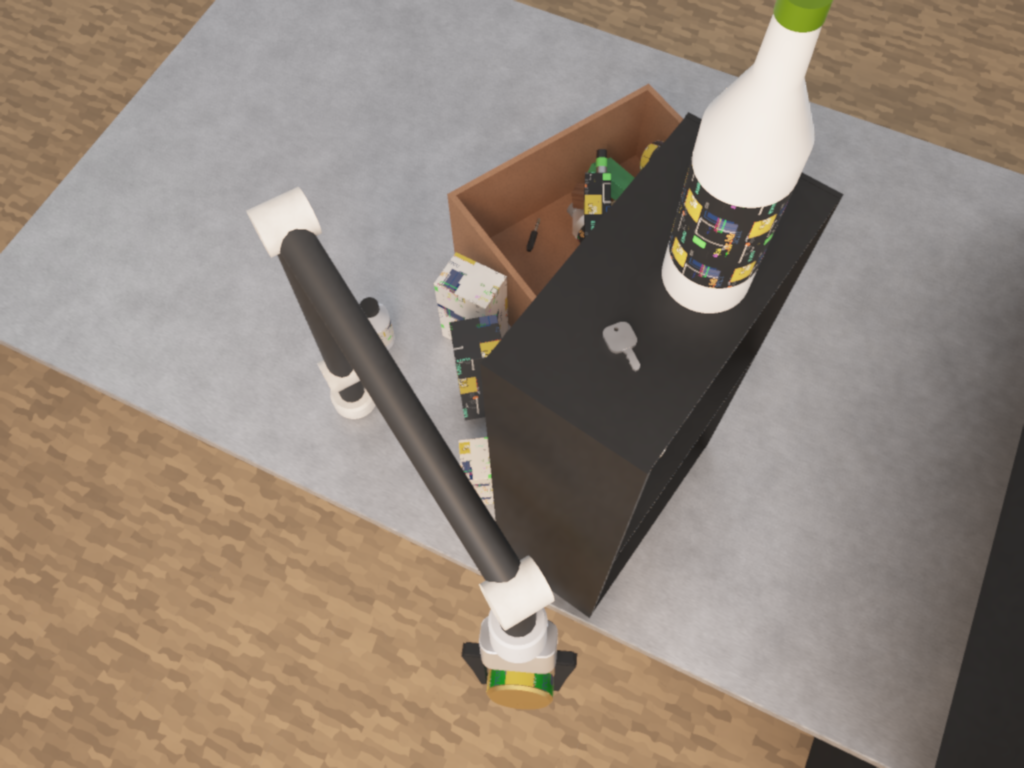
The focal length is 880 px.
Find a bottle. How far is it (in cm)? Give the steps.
Pixel: (745, 166)
Edge pixels: (697, 137), (803, 166)
Apparent span = √((803 − 697)² + (166 − 137)²) = 110 px
True span ≈ 7.3 cm
Depth = focal length × true span ÷ apparent span = 880 × 7.3 ÷ 110 = 58.4 cm
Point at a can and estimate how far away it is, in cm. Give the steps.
Pixel: (520, 689)
Edge pixels: (487, 688), (553, 691)
Apparent span = √((553 − 487)² + (691 − 688)²) = 66 px
True span ≈ 8.3 cm
Depth = focal length × true span ÷ apparent span = 880 × 8.3 ÷ 66 = 110.7 cm
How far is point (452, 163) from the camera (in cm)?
162.0
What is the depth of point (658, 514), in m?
1.332
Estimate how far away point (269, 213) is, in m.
0.885
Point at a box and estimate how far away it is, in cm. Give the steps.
Pixel: (470, 293)
Edge pixels: (436, 296), (506, 293)
Apparent span = √((506 − 436)² + (296 − 293)²) = 70 px
True span ≈ 10.7 cm
Depth = focal length × true span ÷ apparent span = 880 × 10.7 ÷ 70 = 134.5 cm
